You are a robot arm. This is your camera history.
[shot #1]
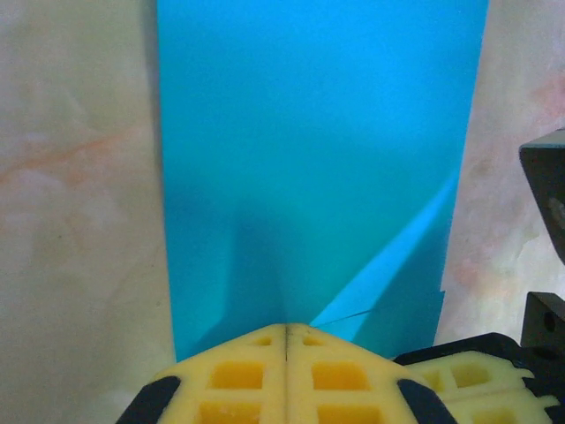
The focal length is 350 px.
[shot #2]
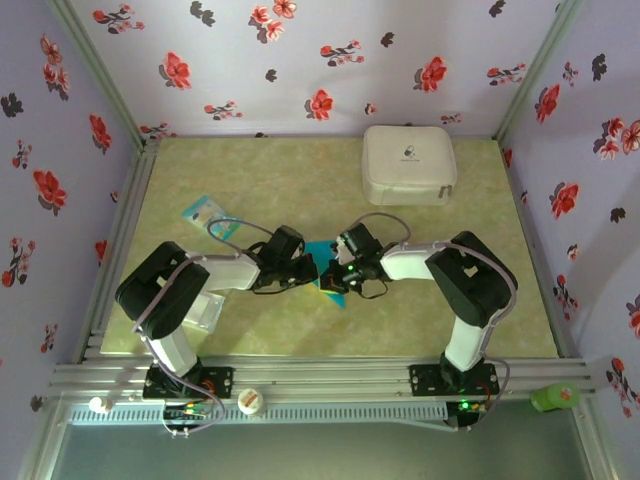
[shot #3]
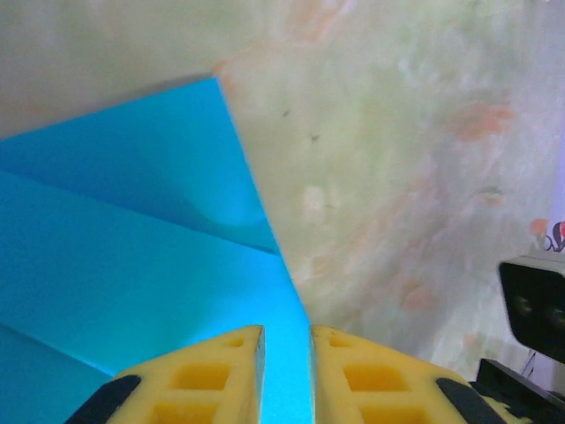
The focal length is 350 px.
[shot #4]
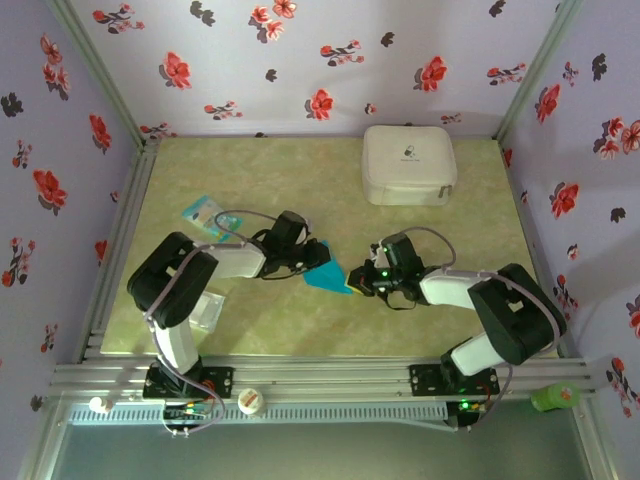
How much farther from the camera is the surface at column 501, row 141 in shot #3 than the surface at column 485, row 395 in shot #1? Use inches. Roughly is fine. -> 8
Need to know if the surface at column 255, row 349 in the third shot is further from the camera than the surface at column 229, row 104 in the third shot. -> no
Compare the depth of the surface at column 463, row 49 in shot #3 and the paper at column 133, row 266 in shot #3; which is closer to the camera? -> paper at column 133, row 266 in shot #3
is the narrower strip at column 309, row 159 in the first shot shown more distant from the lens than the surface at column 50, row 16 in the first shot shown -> yes
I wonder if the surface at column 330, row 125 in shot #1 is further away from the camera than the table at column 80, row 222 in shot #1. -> yes
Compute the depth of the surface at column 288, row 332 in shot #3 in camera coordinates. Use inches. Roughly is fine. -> 5
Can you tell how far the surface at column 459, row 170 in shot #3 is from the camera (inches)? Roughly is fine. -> 9
